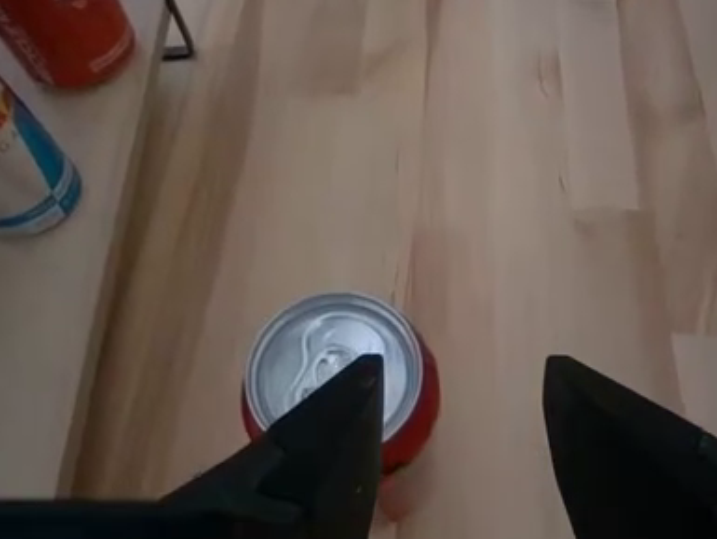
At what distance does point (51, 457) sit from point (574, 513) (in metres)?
0.236

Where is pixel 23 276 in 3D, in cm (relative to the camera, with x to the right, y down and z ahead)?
(-16.0, 0.4, 30.3)

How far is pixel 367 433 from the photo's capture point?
0.278ft

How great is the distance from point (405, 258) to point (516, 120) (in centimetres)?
12.5

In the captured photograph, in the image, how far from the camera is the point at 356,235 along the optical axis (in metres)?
0.352

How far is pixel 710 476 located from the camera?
6.0 cm

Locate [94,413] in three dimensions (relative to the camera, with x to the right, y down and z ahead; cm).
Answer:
(-13.2, 7.2, 31.4)

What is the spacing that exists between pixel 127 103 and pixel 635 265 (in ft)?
0.985

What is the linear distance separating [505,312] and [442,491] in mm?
99

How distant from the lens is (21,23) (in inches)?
12.50

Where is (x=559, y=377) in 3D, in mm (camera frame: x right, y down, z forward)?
(33, 18, 95)

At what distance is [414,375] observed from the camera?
18.1 cm

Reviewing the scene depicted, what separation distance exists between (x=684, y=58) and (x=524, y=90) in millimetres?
116

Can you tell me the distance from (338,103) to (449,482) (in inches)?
9.82

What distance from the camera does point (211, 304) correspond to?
13.31 inches

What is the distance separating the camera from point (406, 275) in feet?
1.103

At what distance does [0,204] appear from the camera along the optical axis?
0.952 feet

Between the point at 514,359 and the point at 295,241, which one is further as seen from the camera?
the point at 295,241

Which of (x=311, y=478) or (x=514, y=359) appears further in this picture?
(x=514, y=359)

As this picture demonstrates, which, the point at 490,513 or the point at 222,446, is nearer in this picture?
the point at 490,513

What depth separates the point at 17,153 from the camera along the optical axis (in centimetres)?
28.1

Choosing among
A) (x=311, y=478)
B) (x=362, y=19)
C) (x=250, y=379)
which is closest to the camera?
(x=311, y=478)

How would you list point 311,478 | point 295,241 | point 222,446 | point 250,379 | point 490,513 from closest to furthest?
point 311,478
point 250,379
point 490,513
point 222,446
point 295,241
